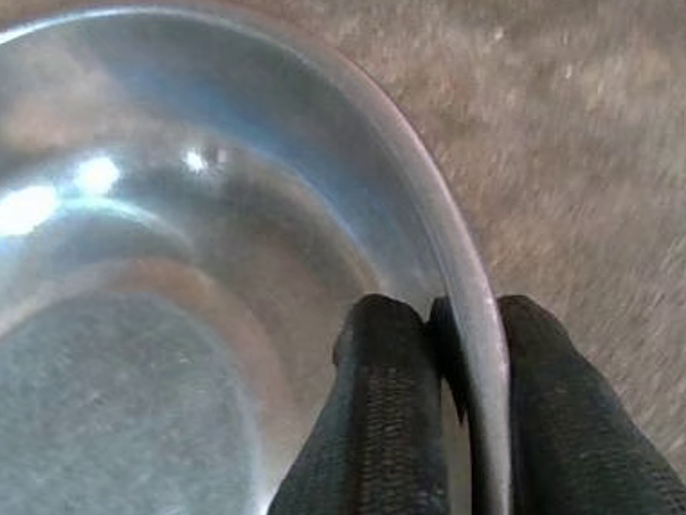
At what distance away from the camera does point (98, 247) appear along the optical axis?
0.154m

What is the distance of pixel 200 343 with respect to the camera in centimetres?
13.9

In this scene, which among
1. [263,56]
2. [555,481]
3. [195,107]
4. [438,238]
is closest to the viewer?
[555,481]

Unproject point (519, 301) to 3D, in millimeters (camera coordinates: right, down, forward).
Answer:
(24, 6, 96)

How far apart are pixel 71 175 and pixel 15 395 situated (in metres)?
0.046

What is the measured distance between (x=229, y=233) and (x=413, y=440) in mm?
84

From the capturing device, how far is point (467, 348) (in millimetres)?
78

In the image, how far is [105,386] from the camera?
0.462 feet

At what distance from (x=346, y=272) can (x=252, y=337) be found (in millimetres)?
22

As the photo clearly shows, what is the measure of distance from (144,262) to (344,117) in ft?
0.204

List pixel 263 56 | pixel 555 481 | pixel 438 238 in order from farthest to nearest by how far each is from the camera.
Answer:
pixel 263 56
pixel 438 238
pixel 555 481

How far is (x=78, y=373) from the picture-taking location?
0.144 meters

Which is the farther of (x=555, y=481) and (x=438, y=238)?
(x=438, y=238)

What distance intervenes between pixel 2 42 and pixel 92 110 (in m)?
0.020

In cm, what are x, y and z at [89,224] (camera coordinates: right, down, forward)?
(-5.3, -0.7, 15.5)

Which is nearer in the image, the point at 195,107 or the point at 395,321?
the point at 395,321

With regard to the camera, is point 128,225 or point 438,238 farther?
point 128,225

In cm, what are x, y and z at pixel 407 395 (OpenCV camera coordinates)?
(0.7, 1.4, 7.3)

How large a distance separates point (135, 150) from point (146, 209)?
0.012 meters

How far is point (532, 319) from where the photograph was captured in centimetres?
8.4

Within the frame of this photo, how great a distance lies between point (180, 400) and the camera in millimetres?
134

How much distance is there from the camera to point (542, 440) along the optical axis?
0.067m

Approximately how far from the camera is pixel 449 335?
82 millimetres
